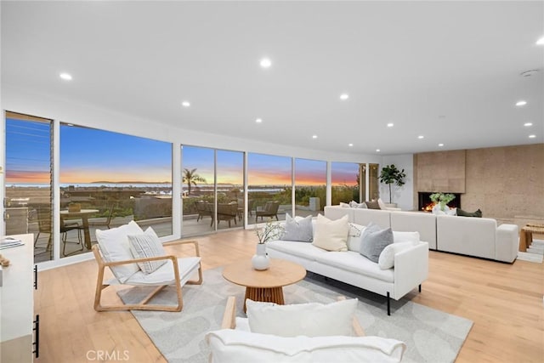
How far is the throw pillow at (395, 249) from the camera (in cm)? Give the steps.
Endpoints: (409, 241), (382, 269)
True size ≈ 40.9 cm
Size in pixels = √((409 − 382)² + (269 − 241)²) = 39 px
Focal length ≈ 260 px
Distance = focal length × true size ÷ size in pixels = 260 × 40.9 ÷ 39 = 272.7 cm
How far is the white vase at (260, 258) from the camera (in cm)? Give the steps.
Endpoints: (260, 243), (260, 270)
True size ≈ 29.9 cm
Size in pixels = 270 − 243 = 27 px
Distance = focal length × true size ÷ size in pixels = 260 × 29.9 ÷ 27 = 287.9 cm
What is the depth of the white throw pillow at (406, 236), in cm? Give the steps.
Endpoints: (393, 237), (419, 236)
True size ≈ 32.0 cm
Size in pixels = √((419 − 393)² + (237 − 236)²) = 26 px
Distance = focal length × true size ÷ size in pixels = 260 × 32.0 ÷ 26 = 320.0 cm
